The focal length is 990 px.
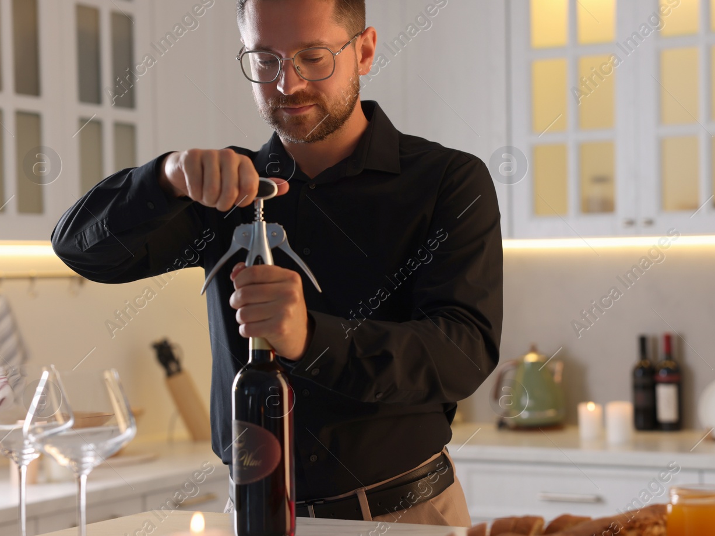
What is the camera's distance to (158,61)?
3.03m

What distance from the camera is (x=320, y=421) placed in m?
1.40

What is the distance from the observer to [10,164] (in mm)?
2604

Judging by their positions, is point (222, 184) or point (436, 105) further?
point (436, 105)

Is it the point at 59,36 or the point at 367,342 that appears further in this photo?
the point at 59,36

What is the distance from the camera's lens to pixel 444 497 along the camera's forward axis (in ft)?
4.78

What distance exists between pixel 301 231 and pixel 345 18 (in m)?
0.33

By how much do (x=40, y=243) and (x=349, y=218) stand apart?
1.43 m

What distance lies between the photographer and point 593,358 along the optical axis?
131 inches

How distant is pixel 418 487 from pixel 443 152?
1.77 feet

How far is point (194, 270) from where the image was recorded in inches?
141

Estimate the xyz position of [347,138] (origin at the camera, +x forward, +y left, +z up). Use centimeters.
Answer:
(162, 2, 21)

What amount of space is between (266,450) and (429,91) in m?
2.36

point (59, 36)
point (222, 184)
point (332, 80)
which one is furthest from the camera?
point (59, 36)

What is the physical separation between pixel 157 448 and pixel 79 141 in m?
1.01

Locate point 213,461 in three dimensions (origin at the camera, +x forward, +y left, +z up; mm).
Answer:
(2876, 418, -563)

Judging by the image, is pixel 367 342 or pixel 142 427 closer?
pixel 367 342

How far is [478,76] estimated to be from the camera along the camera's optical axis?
10.4ft

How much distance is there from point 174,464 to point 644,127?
1.70 m

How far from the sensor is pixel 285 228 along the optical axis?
5.18 feet

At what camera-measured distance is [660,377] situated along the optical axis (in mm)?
3087

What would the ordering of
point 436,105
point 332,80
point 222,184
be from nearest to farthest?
point 222,184 → point 332,80 → point 436,105

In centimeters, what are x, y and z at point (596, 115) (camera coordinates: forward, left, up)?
(302, -73, 47)
